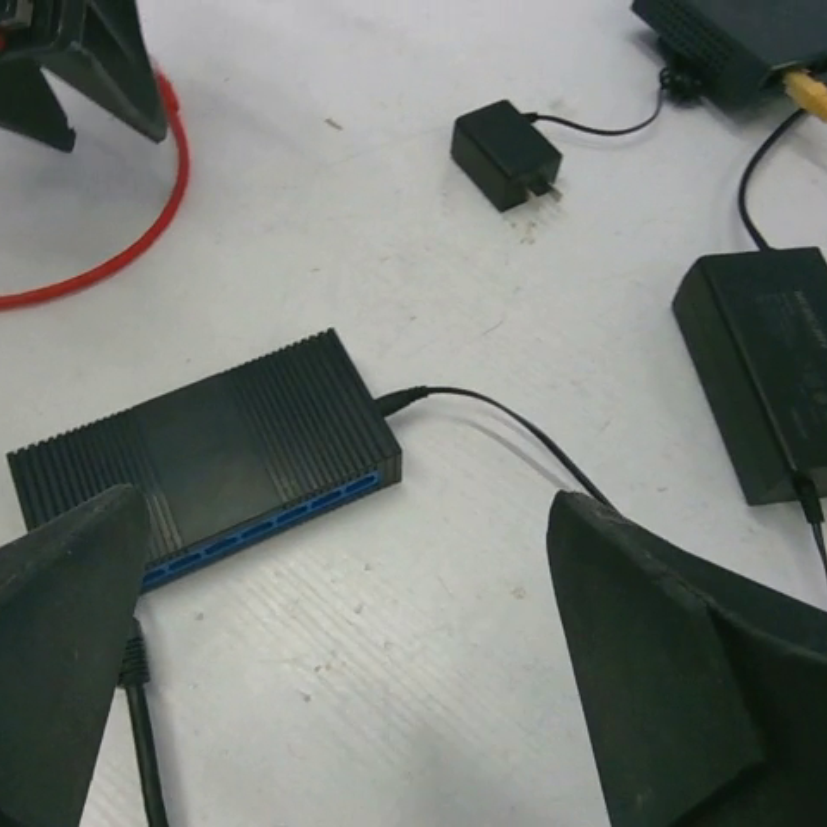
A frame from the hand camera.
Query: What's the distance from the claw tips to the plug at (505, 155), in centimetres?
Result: 27.3 cm.
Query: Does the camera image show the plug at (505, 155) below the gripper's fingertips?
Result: No.
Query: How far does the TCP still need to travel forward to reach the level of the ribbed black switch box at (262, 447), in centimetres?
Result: 9.4 cm.
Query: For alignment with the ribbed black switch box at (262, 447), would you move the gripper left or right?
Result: Left.
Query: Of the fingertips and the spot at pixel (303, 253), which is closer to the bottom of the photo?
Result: The fingertips.
